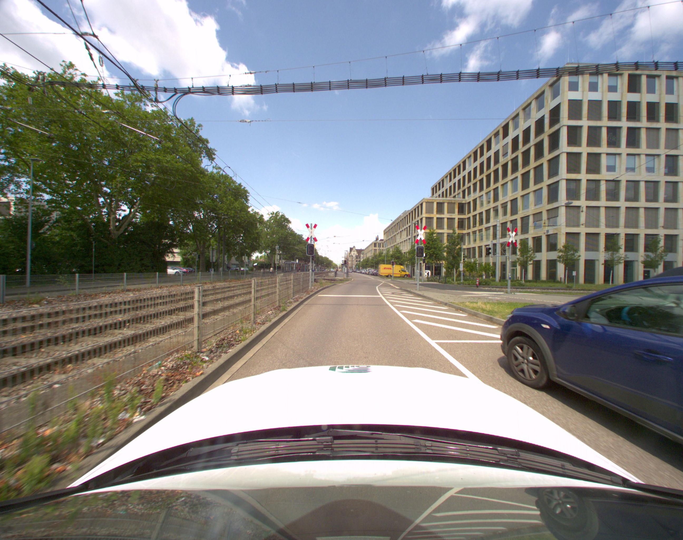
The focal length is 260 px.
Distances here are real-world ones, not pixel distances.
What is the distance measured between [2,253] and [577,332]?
27.7 meters

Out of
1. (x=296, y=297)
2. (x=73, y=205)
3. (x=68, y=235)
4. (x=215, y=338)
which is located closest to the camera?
(x=215, y=338)

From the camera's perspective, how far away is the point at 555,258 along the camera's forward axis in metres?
37.2

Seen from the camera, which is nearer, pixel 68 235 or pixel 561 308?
pixel 561 308

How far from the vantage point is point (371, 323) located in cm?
700

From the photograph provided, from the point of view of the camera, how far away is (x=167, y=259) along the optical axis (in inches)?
1254

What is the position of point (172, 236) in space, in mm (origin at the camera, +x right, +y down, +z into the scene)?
(-21957, -3919, 32279)

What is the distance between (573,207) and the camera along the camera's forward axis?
35.8 meters

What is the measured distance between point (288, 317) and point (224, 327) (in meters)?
3.15

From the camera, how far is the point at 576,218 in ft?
118

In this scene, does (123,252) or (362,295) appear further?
(123,252)

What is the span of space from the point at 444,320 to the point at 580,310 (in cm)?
476

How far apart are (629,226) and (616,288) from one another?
50469 mm

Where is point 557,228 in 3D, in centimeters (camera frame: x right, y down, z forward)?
(3014, -555, 3648)

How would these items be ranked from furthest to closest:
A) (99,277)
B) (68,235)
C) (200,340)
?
(99,277)
(68,235)
(200,340)

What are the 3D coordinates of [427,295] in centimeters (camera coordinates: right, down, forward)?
(426, 140, 1342)

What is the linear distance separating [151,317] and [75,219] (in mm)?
29011

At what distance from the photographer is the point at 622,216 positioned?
35.8 metres

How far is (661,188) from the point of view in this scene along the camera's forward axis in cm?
3590

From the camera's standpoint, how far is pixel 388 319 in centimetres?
763

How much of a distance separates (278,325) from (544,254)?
45286 mm

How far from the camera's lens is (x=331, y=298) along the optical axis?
1319cm

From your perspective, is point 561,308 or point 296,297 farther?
point 296,297
